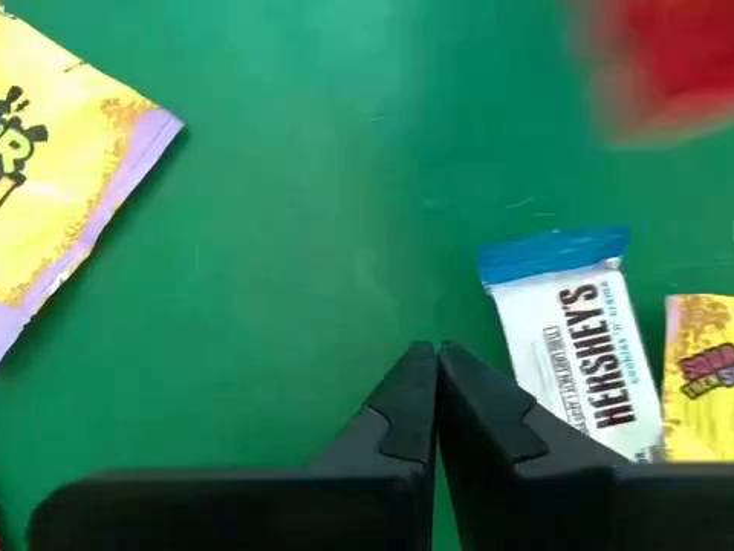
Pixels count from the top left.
How far off are the gripper fingertips from the white-and-blue bar at x=583, y=345?
A: 1.3 in
B: 0.7 in
-> A
